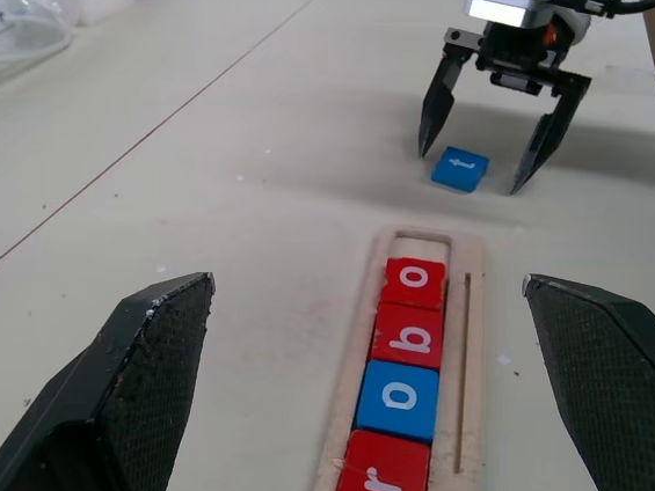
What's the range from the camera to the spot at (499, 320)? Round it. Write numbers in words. Twenty-three centimetres.
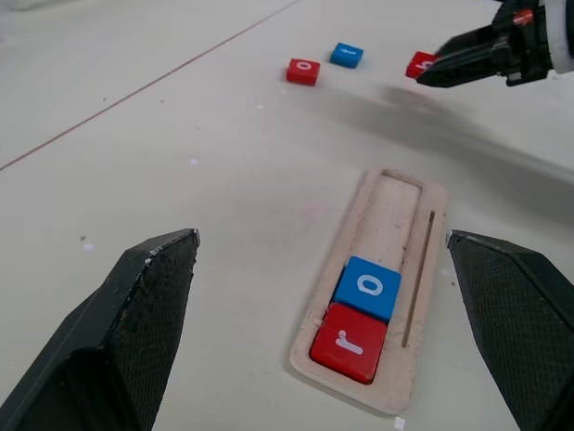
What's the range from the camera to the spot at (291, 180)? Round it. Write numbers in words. Twenty-six centimetres.
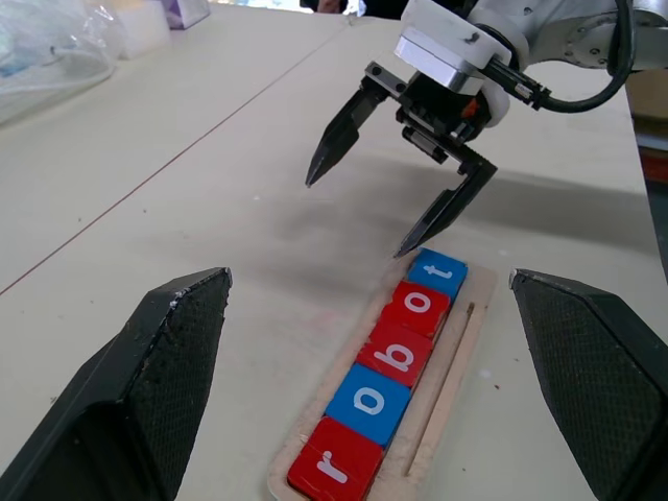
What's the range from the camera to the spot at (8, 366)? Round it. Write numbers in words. Twenty-one centimetres.
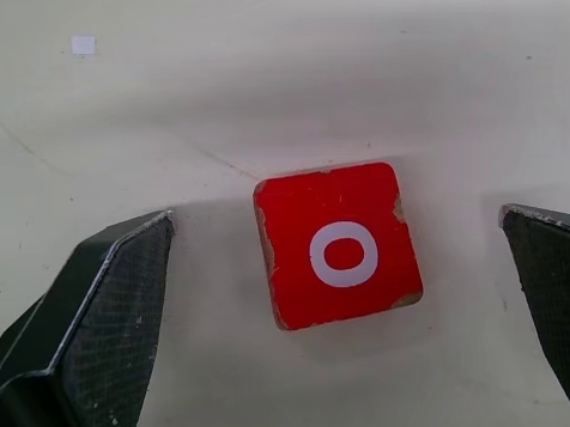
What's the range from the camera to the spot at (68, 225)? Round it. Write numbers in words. Ten centimetres.
